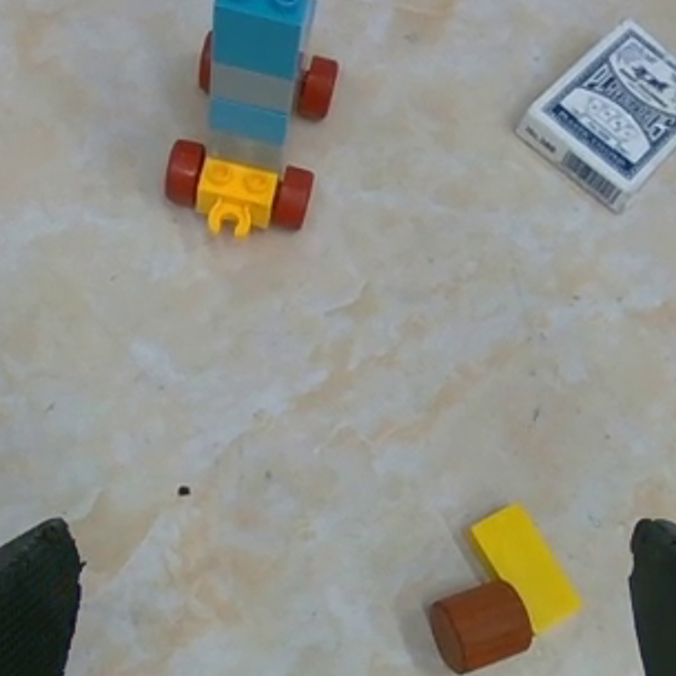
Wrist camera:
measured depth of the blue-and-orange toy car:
16 inches
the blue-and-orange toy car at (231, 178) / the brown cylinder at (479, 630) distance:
8 inches
